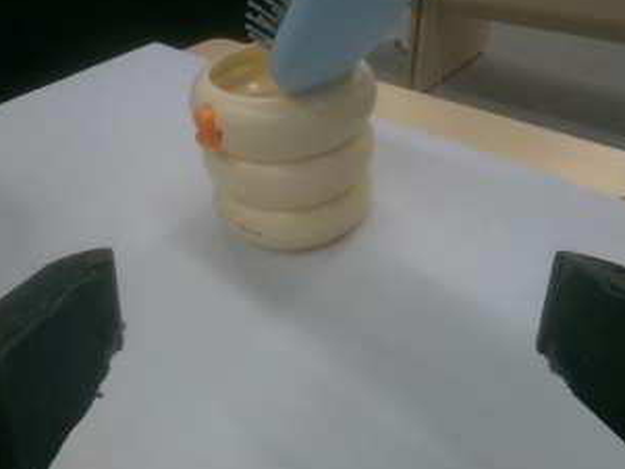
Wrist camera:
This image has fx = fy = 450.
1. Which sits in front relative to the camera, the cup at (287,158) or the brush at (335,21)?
The brush
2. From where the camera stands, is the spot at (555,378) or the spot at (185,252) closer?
The spot at (555,378)
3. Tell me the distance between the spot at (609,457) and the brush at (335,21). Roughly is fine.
20 centimetres
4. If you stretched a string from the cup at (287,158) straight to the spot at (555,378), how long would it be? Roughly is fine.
16 centimetres
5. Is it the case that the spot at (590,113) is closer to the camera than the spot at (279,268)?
No
